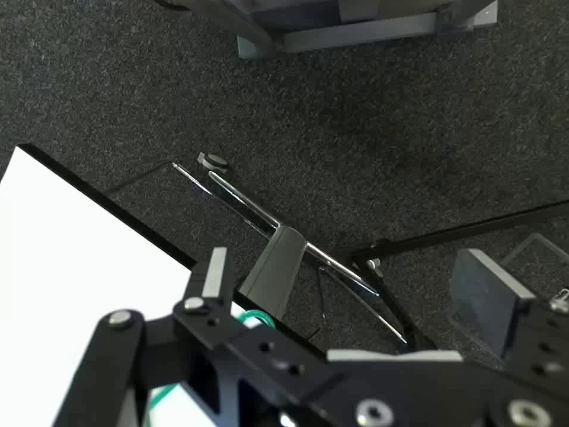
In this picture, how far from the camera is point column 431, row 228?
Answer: ~1.182 m
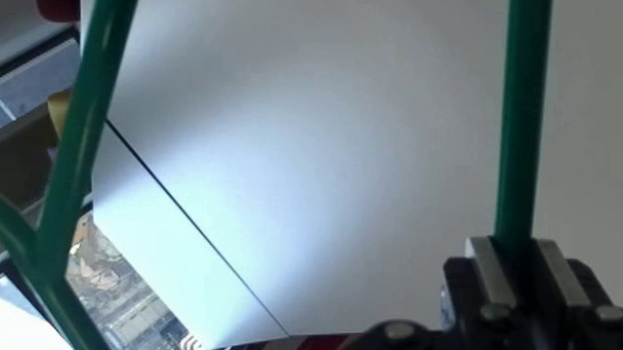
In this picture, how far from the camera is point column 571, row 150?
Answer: ~0.542 m
